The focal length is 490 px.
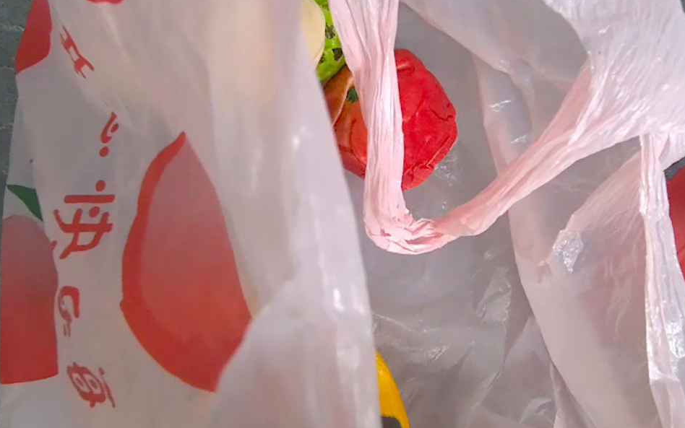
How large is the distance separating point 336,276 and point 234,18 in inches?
1.46

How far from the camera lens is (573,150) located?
147 mm

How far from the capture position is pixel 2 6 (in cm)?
22.2

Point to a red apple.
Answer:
[418,118]

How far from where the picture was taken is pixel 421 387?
26.5 cm

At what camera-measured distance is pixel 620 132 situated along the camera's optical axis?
0.146m

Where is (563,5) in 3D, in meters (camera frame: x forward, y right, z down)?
(0.134, 0.064, -0.057)

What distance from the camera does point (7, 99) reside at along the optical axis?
0.219 m

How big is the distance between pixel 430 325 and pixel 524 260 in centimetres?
7.7

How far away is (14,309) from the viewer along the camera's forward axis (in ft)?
0.645

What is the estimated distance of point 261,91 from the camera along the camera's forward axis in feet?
0.218

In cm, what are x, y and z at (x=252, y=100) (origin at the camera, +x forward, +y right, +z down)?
(6.7, -1.2, -1.5)

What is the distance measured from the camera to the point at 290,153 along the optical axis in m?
0.065
